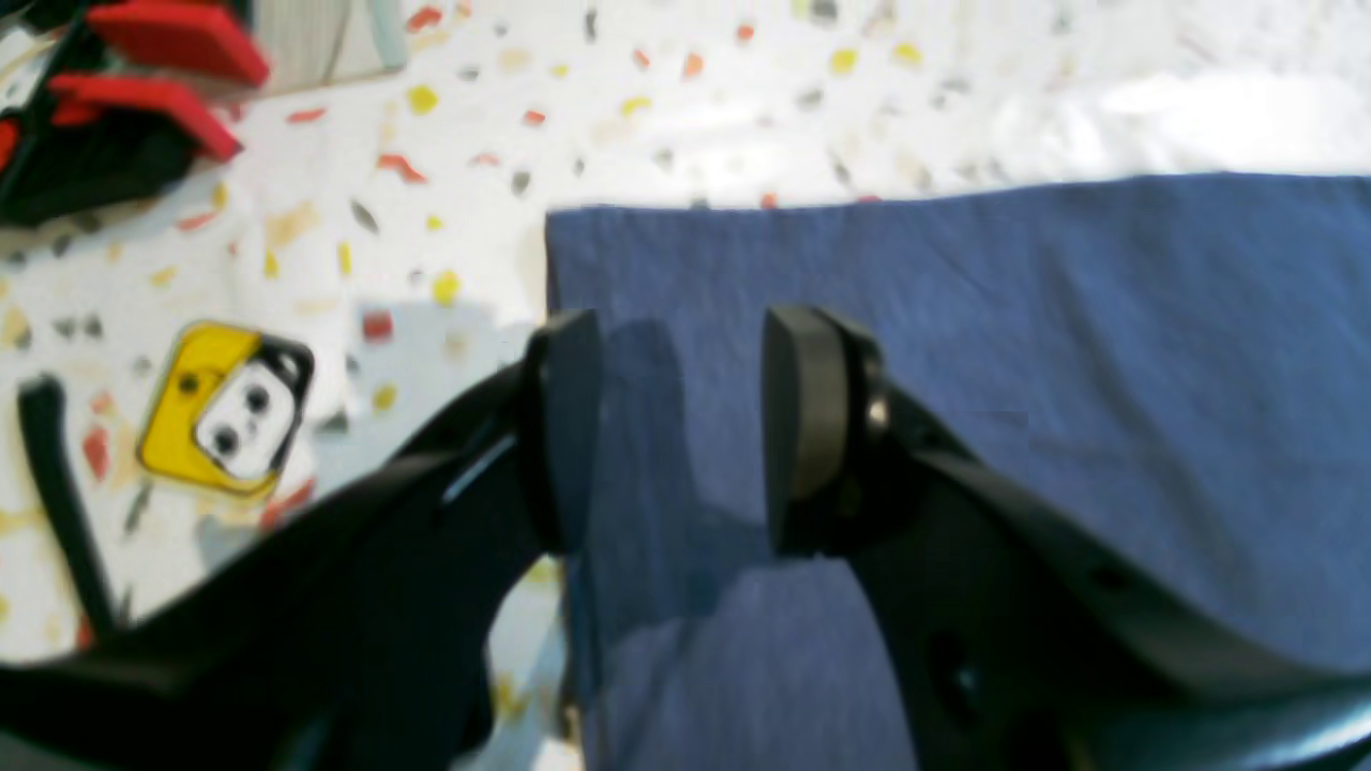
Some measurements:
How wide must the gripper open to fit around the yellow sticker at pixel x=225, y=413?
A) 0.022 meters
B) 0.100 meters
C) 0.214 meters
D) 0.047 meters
D)
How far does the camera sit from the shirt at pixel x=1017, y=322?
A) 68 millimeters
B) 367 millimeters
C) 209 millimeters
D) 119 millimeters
C)
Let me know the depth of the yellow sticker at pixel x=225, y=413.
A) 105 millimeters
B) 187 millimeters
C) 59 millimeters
B)
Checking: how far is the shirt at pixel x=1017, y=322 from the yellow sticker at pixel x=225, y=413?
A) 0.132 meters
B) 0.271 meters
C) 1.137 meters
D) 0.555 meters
B)
